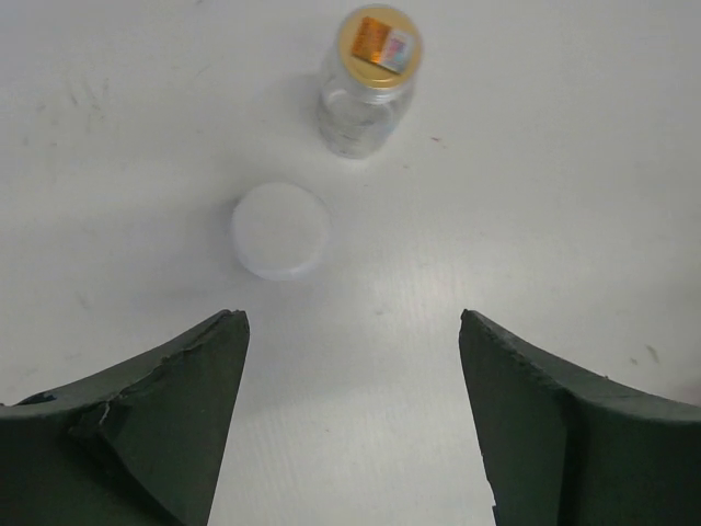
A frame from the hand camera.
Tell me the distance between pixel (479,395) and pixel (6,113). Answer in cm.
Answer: It comes to 31.1 centimetres.
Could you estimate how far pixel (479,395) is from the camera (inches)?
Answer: About 4.9 inches.
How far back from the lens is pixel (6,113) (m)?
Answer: The depth is 0.260 metres.
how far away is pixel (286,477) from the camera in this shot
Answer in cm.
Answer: Maybe 27.3 centimetres.
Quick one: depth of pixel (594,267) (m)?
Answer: Estimated at 0.296 metres.
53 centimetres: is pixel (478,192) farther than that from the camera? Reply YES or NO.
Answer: NO
